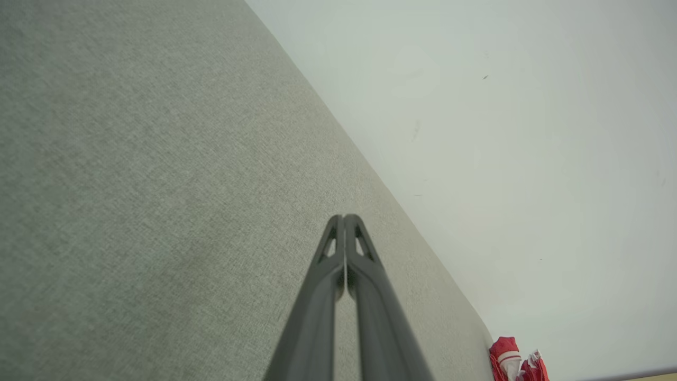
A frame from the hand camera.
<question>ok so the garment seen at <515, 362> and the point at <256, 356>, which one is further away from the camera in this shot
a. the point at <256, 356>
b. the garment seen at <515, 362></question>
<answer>b</answer>
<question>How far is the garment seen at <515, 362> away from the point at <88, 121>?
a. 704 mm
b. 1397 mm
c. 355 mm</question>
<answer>a</answer>
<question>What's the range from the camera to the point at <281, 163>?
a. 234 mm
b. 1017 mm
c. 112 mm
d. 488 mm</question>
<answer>a</answer>
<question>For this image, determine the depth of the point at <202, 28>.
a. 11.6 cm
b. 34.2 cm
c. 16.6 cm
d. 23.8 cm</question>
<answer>d</answer>
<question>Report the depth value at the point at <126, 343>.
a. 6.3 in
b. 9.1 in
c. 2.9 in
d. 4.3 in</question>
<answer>d</answer>
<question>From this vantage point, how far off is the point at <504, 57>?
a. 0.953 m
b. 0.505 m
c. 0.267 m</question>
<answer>b</answer>
